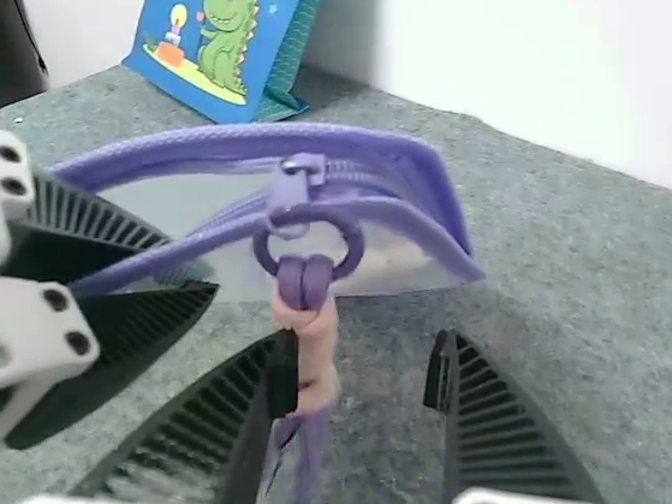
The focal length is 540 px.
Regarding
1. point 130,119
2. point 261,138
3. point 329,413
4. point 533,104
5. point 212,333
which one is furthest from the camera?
point 130,119

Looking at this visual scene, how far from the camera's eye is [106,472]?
78mm

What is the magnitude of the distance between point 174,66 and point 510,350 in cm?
40.4

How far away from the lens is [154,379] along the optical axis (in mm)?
293

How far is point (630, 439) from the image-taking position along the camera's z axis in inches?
10.18

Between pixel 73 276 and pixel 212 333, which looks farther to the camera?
pixel 212 333

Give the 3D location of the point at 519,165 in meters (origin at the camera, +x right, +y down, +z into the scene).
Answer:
(0.147, -0.069, 0.430)

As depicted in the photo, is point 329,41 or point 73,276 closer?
point 73,276

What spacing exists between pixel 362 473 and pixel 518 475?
0.589 feet

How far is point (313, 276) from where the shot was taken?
118 millimetres

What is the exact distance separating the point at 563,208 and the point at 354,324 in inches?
7.26

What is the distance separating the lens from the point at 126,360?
117mm

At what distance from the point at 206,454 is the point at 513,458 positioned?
4.9 centimetres

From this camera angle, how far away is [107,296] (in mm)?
126

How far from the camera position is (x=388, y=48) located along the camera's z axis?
506 millimetres

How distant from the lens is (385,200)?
0.411ft

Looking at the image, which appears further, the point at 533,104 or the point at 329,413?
the point at 533,104

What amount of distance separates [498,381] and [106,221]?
0.10 meters

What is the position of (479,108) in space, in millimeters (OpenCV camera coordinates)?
(127, -127, 476)

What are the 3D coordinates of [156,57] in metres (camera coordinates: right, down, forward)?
(-0.176, -0.191, 0.531)

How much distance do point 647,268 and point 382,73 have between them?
0.30m

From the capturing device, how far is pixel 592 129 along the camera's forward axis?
421mm

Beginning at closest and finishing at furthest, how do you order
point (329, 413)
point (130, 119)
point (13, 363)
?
point (13, 363)
point (329, 413)
point (130, 119)
